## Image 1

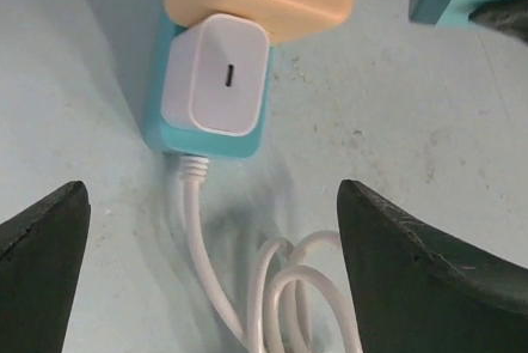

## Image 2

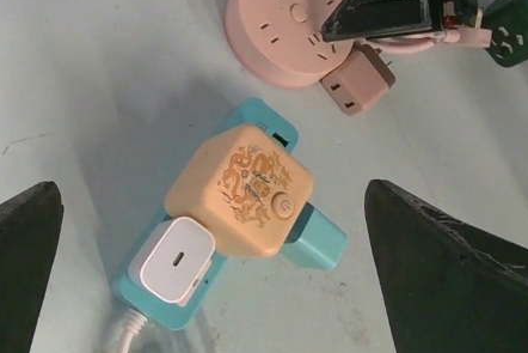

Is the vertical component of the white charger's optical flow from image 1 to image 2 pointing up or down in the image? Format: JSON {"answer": "down"}
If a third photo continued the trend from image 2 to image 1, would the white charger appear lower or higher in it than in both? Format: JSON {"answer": "higher"}
